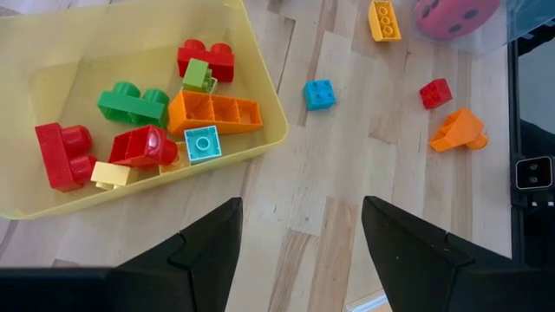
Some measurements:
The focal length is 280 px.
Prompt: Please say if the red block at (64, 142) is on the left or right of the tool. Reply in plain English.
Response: The red block at (64, 142)? left.

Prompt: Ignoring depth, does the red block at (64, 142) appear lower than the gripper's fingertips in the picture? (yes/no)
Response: No.

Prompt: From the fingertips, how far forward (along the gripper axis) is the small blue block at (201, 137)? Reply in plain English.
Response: 7.1 inches forward.

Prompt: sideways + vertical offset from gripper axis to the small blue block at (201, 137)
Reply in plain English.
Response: In the end effector's frame, pointing the fingers straight at the small blue block at (201, 137) calls for a shift of 3.6 inches to the left and 0.9 inches down.

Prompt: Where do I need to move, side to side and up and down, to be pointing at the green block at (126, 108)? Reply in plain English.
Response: Go 6.7 inches to the left and 0.2 inches up.

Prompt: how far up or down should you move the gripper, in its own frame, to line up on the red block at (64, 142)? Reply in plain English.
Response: For the arm to point straight at the red block at (64, 142), its up/down shift in gripper coordinates is 0.9 inches down.

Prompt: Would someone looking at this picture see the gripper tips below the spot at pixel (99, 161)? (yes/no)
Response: Yes.

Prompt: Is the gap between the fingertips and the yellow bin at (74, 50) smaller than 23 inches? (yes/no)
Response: yes

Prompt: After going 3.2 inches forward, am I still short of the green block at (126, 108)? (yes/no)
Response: yes

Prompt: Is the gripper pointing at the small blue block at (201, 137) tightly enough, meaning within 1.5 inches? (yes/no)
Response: no

